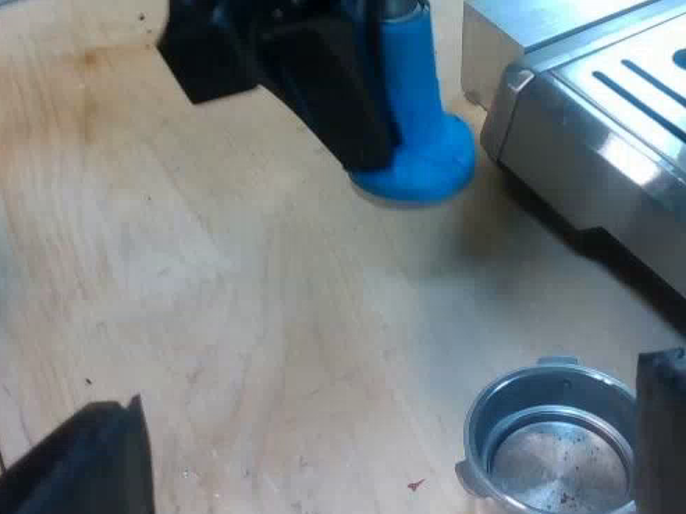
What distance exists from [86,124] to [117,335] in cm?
15.0

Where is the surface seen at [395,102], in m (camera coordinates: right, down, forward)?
(0.019, -0.054, 0.297)

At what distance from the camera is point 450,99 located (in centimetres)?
44.7

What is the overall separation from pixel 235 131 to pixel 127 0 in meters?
0.160

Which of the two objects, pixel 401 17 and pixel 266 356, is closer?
pixel 401 17

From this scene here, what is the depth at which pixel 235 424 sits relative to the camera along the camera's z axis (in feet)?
1.041

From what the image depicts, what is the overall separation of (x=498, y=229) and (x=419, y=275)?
45 mm

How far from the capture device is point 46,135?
44.9 cm

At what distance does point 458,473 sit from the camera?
267 millimetres

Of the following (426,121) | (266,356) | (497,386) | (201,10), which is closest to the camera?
(201,10)

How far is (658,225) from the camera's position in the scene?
309 mm

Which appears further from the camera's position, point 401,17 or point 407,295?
point 407,295

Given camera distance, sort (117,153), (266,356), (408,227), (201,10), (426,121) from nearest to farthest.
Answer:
(201,10), (426,121), (266,356), (408,227), (117,153)

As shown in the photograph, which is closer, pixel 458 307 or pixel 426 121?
pixel 426 121

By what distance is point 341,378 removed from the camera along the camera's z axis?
12.89 inches

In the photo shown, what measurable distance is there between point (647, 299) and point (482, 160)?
109 mm

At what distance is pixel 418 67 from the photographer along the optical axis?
0.289m

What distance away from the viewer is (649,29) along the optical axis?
37.6 centimetres

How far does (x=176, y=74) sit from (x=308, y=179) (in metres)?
0.192

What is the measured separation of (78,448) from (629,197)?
10.57 inches

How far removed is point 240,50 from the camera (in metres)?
0.215

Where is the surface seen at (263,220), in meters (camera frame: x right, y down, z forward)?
(-0.036, -0.017, 0.392)

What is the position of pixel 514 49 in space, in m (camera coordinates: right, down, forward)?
(0.079, -0.096, 0.390)
